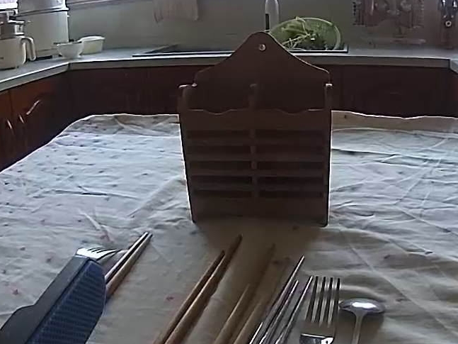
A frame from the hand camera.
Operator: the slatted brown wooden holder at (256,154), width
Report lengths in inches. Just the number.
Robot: 5.7
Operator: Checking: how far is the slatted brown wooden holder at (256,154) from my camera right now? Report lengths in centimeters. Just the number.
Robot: 41.7
